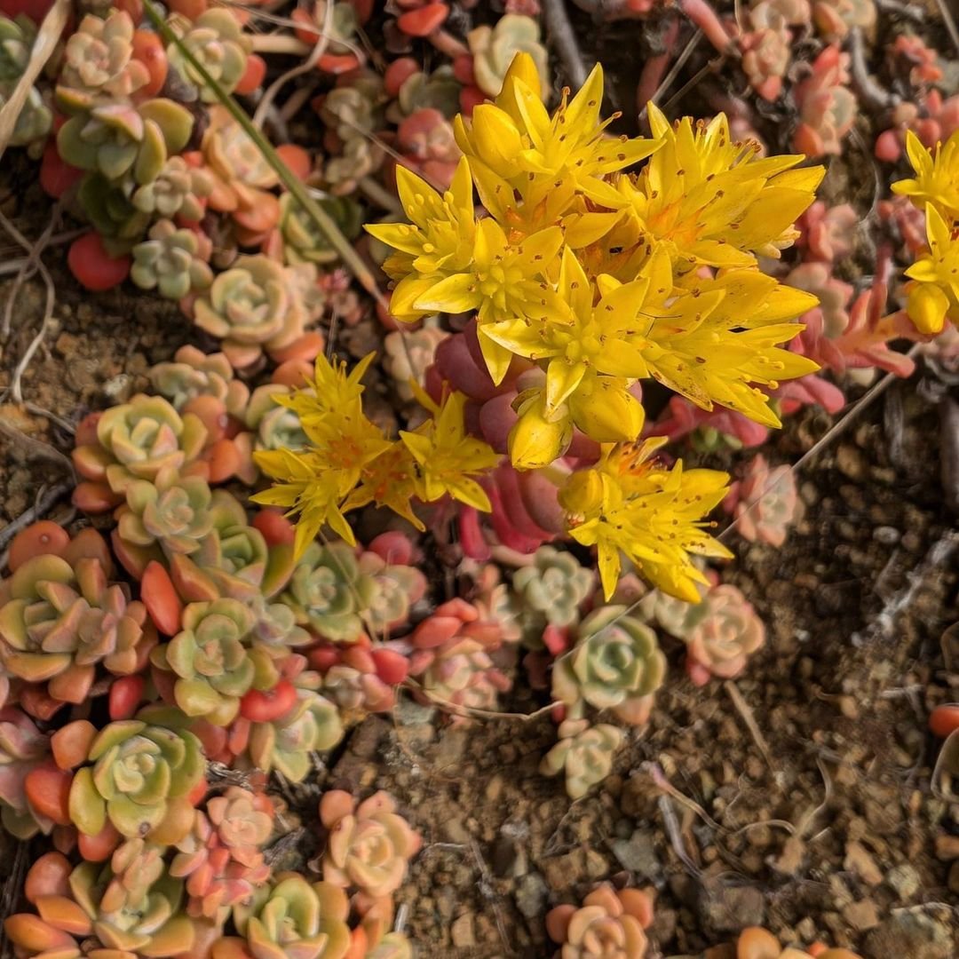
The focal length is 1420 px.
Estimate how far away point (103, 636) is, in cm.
12.5
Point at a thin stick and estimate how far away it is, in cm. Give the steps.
Pixel: (749, 721)
Edge pixels: (728, 679), (775, 771)
Apparent size = sqrt((775 - 728)^2 + (771 - 679)^2) = 103 px
Actual size ≈ 1.1 cm
Depth = focal length * actual size / apparent size = 1420 * 1.1 / 103 = 15.2 cm
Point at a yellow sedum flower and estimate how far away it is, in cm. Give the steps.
Pixel: (543, 148)
Edge pixels: (457, 143), (653, 151)
Apparent size = sqrt((653 - 457)^2 + (151 - 143)^2) = 196 px
Actual size ≈ 1.5 cm
Depth = focal length * actual size / apparent size = 1420 * 1.5 / 196 = 10.9 cm
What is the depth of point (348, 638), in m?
0.13
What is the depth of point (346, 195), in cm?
15.2
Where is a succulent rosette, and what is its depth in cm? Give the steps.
Pixel: (137, 780)
Edge pixels: (70, 812), (202, 752)
Apparent size = sqrt((202 - 70)^2 + (812 - 752)^2) = 145 px
Actual size ≈ 1.3 cm
Depth = focal length * actual size / apparent size = 1420 * 1.3 / 145 = 12.7 cm
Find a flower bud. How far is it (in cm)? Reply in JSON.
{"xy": [607, 411], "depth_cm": 10.5}
